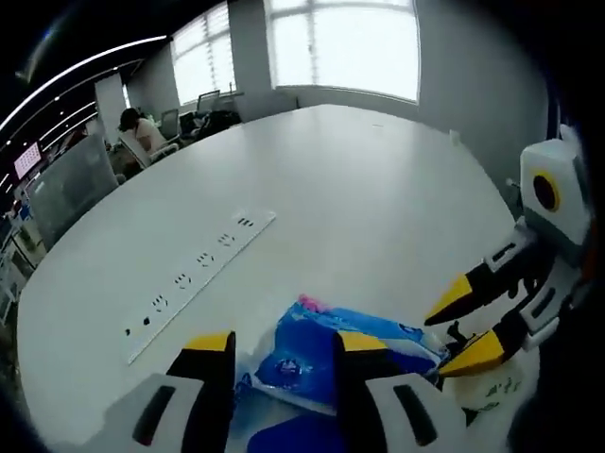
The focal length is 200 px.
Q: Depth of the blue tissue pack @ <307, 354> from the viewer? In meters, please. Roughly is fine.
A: approx. 0.13 meters
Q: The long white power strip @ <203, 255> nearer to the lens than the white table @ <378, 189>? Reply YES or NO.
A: YES
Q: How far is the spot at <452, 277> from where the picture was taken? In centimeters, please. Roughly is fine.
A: approx. 21 centimeters
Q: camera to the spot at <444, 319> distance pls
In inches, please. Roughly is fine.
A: approx. 5 inches
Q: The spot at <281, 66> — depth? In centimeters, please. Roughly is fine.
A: approx. 198 centimeters
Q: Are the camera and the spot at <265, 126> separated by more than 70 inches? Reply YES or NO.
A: NO
